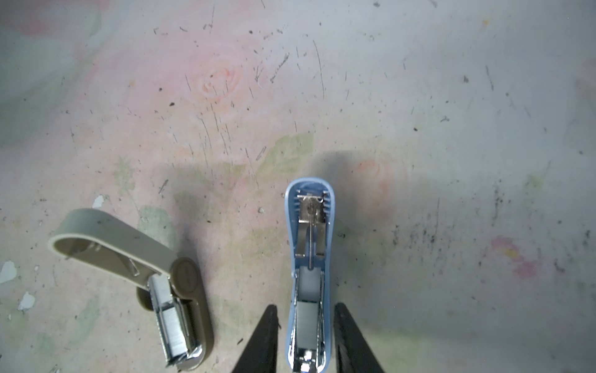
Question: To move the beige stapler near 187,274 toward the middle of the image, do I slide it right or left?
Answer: right

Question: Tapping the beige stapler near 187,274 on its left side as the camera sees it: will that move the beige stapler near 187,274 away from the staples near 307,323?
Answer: no

